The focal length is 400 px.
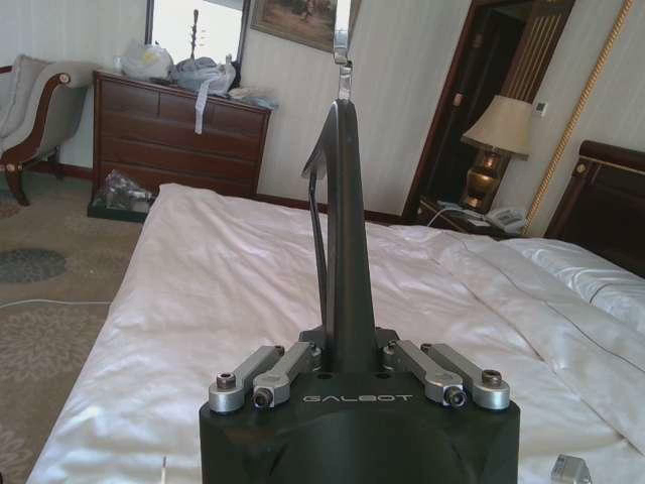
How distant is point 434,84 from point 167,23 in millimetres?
2288

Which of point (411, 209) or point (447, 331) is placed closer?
point (447, 331)

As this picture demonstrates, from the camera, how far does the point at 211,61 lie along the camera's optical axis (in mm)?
2874

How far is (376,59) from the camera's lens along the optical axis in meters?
3.415

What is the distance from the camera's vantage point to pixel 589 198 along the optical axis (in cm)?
209.8

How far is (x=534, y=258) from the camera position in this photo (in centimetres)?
190.4

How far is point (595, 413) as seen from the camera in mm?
870

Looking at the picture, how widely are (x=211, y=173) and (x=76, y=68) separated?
103.6 cm

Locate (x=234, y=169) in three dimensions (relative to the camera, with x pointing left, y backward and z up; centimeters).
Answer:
(68.9, -301.9, 58.5)

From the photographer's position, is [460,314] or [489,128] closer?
[460,314]

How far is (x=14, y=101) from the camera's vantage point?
2343 millimetres

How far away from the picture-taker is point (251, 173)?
10.050ft

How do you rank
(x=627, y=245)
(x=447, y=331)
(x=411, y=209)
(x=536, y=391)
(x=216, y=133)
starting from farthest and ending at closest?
(x=411, y=209)
(x=216, y=133)
(x=627, y=245)
(x=447, y=331)
(x=536, y=391)

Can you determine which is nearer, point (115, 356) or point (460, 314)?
point (115, 356)

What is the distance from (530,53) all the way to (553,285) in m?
1.941

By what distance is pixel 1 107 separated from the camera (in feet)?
8.106

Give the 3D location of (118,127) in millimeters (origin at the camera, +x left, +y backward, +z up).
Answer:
(1416, -2703, 818)

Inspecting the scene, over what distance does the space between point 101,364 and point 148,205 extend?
2.343 m

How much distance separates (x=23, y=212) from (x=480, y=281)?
263.5 cm

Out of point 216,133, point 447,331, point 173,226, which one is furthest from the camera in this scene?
point 216,133

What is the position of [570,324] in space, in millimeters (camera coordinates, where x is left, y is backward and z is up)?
(-724, -1162, -228)

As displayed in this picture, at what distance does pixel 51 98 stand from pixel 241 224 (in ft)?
5.861

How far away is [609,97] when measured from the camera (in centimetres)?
211.2
